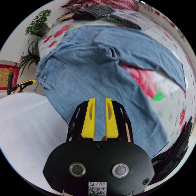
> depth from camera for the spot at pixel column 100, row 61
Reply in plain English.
In this image, the depth of the spot at pixel column 100, row 61 is roughly 0.179m.
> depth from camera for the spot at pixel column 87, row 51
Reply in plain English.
In this image, the depth of the spot at pixel column 87, row 51 is roughly 0.183m.
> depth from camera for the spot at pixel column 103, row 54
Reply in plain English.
In this image, the depth of the spot at pixel column 103, row 54 is roughly 0.170m.
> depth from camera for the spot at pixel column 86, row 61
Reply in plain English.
In this image, the depth of the spot at pixel column 86, row 61 is roughly 0.188m.
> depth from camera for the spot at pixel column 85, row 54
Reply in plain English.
In this image, the depth of the spot at pixel column 85, row 54 is roughly 0.183m.
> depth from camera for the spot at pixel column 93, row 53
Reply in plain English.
In this image, the depth of the spot at pixel column 93, row 53 is roughly 0.178m.
